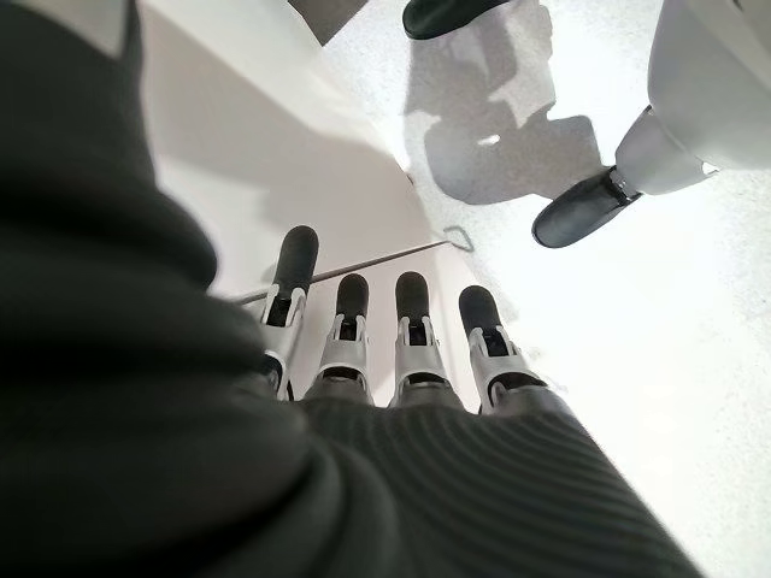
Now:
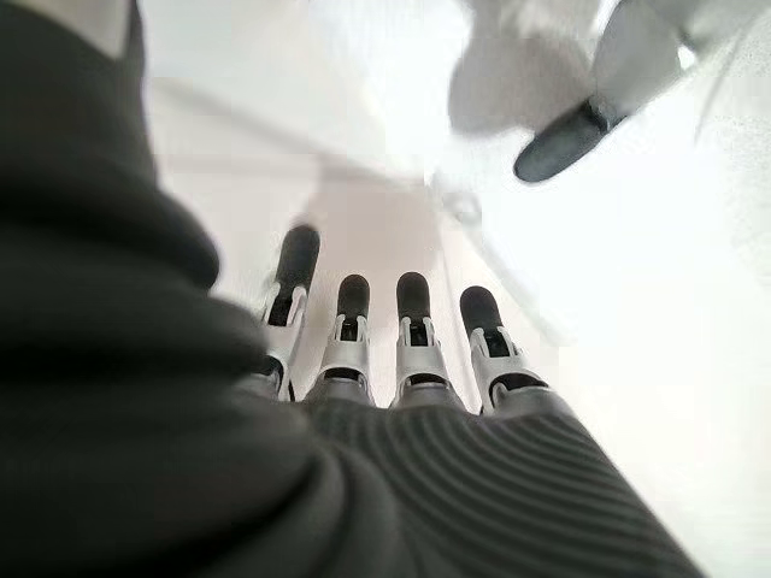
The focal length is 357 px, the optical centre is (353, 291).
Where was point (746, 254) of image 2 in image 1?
[755, 334]
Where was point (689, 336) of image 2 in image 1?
[702, 411]
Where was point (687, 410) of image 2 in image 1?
[700, 485]
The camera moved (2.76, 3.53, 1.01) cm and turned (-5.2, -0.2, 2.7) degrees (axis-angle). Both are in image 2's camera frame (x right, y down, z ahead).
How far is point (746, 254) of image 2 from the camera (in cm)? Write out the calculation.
In image 1: (755, 334)
Lens distortion: too large to triangulate
Depth by eye ≈ 41.4 cm
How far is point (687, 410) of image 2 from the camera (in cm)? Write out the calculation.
In image 1: (700, 485)
Lens distortion: too large to triangulate
Depth by eye ≈ 47.6 cm
